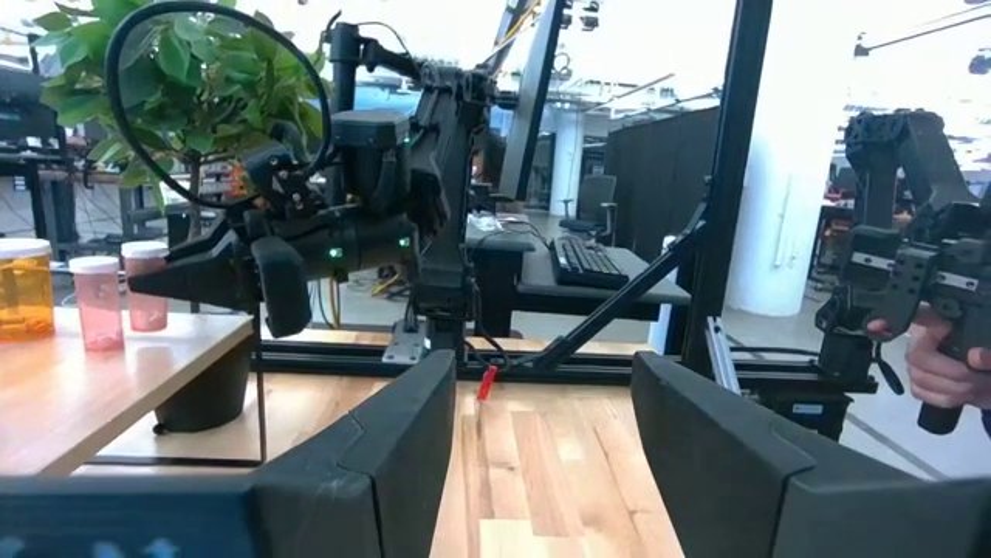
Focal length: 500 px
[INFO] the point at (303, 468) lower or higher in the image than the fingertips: lower
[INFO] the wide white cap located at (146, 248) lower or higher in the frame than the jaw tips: higher
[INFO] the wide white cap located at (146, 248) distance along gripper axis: 26 cm
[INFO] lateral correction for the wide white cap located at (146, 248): left
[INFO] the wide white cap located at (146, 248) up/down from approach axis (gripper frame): down by 5 cm
